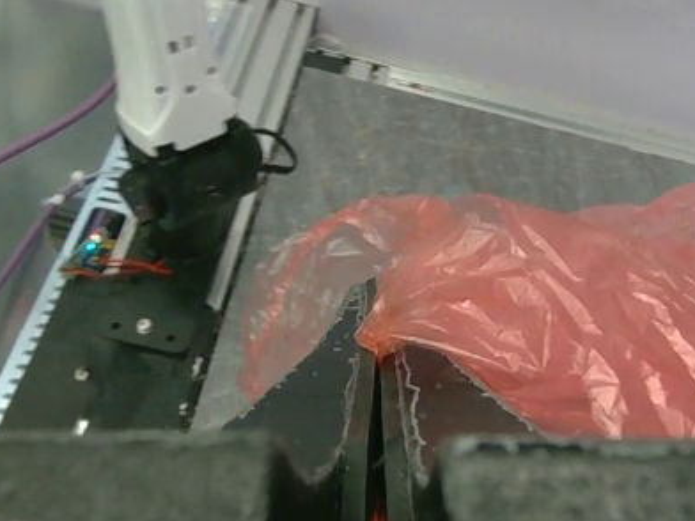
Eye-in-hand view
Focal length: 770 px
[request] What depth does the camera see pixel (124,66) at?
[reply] About 454mm.
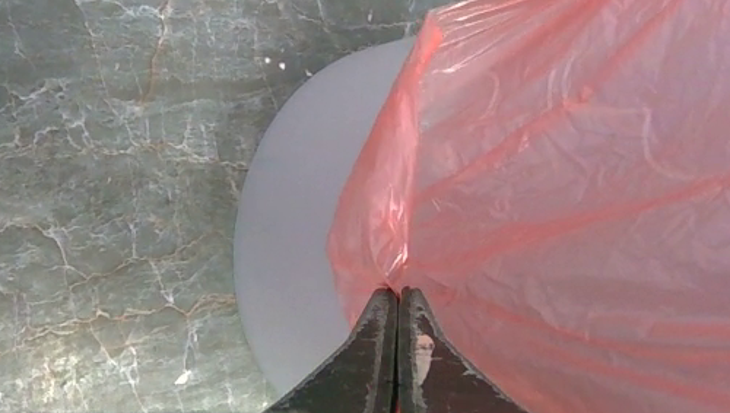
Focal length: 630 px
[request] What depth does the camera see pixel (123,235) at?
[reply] About 229mm.
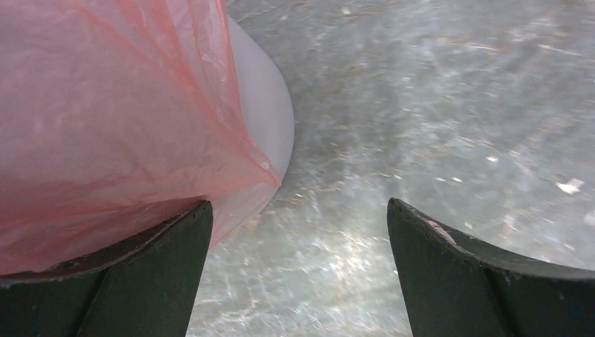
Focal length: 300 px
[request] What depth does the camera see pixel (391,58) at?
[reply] About 227mm.
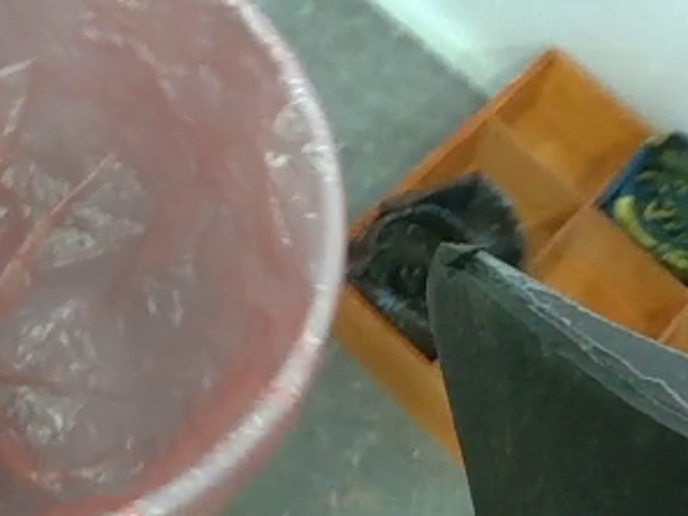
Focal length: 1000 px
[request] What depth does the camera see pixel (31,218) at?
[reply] About 458mm.
